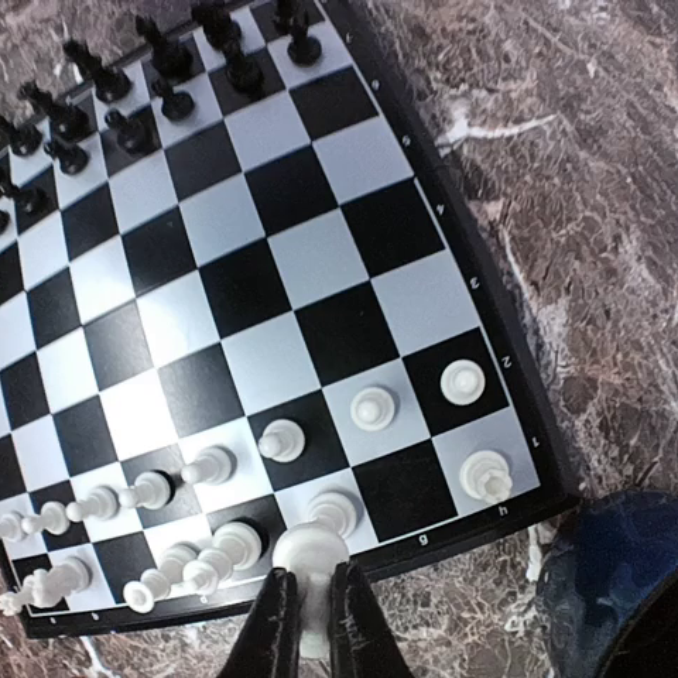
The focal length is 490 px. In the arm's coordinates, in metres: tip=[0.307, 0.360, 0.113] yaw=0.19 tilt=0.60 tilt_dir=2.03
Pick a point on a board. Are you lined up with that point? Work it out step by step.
Board: pixel (206, 288)
Spot straight below the gripper: (313, 586)
Offset right in the picture ≈ -0.058 m
Offset up in the picture ≈ 0.085 m
Picture right, in the arm's axes = (cos(yaw), sin(yaw)) = (cos(0.19), sin(0.19)) = (0.982, 0.189)
Picture up, in the arm's axes = (-sin(yaw), cos(yaw)) = (-0.189, 0.982)
Move = offset right · picture right + offset up · picture up = -0.058 · (0.982, 0.189) + 0.085 · (-0.189, 0.982) = (-0.073, 0.073) m
New position = tip + move = (0.307, 0.360) + (-0.073, 0.073) = (0.234, 0.433) m
Distance to move = √((-0.073)² + 0.073²) = 0.103 m
Lined up (within 0.02 m)? 0.103 ≥ 0.02, so no
